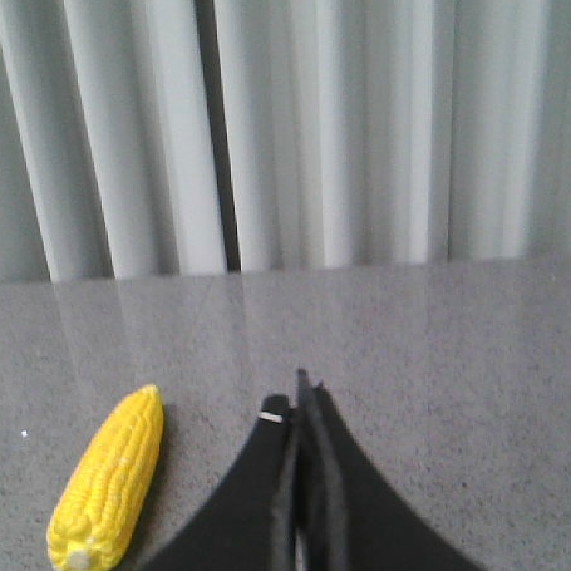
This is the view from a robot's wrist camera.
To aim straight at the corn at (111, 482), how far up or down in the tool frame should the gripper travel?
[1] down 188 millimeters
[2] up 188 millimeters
[1]
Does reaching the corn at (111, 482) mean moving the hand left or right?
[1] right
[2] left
[2]
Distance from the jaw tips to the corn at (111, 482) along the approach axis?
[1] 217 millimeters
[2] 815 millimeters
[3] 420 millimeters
[1]
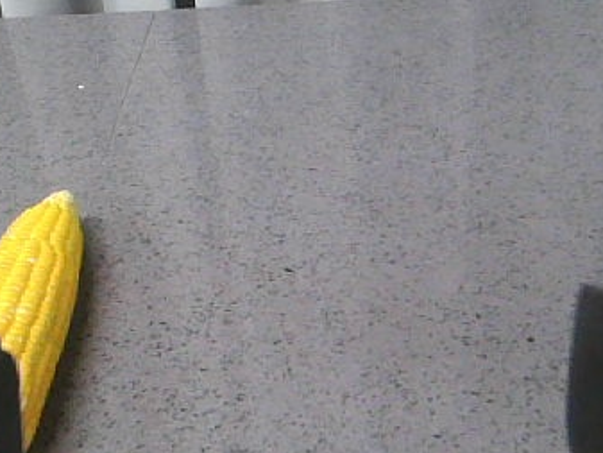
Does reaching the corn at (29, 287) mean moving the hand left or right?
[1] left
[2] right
[1]
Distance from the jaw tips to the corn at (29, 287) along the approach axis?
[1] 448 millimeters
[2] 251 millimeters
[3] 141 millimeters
[2]
